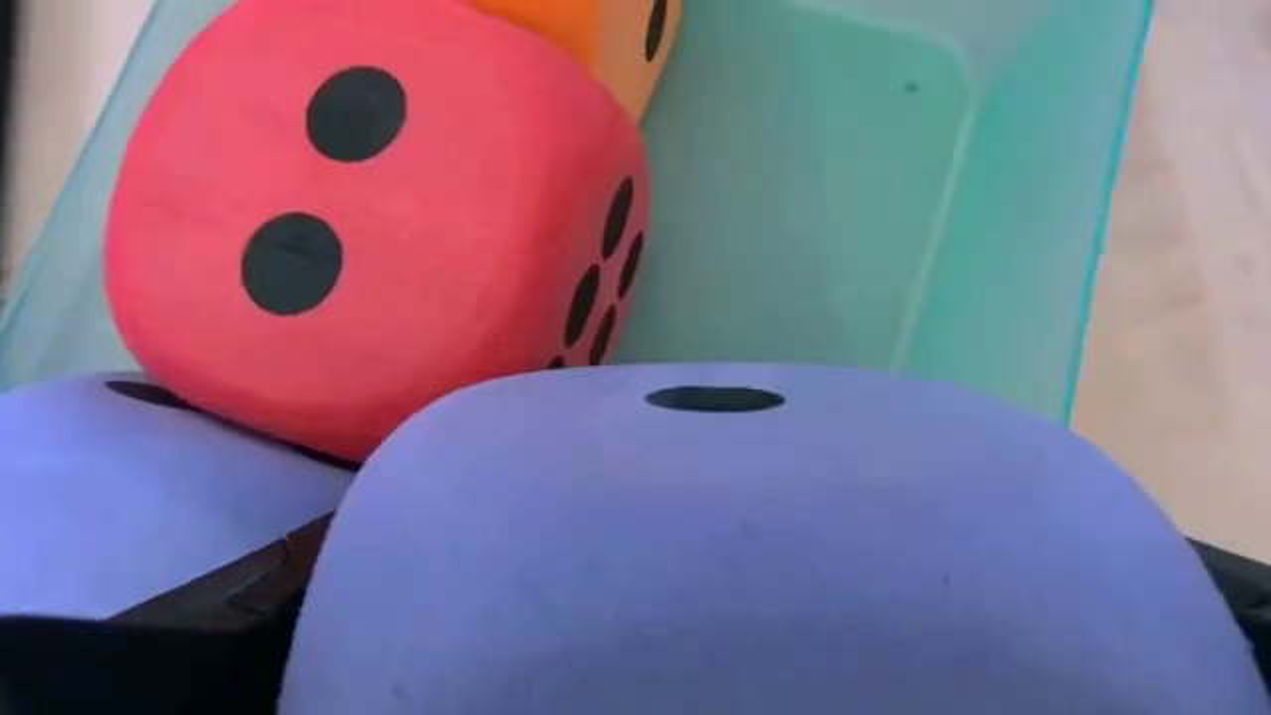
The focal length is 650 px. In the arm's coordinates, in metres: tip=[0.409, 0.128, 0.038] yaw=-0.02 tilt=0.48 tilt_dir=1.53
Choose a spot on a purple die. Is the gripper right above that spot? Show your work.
Purple die: at (753, 535)
Where the gripper would land: (700, 476)
Offset right in the image ≈ -0.001 m
Offset up in the image ≈ -0.003 m
Image right, in the arm's axes = (cos(yaw), sin(yaw)) = (cos(-0.02), sin(-0.02)) = (1.000, -0.020)
Image up, in the arm's axes = (-sin(yaw), cos(yaw)) = (0.020, 1.000)
Move = offset right × image right + offset up × image up = -0.001 × (1.000, -0.020) + (-0.003) × (0.020, 1.000) = (-0.001, -0.003) m
Goal = tip + move = (0.409, 0.128) + (-0.001, -0.003) = (0.408, 0.125) m
Length of the move = √((-0.001)² + (-0.003)²) = 0.003 m
Lined up (within 0.02 m)? 0.003 < 0.02, so yes
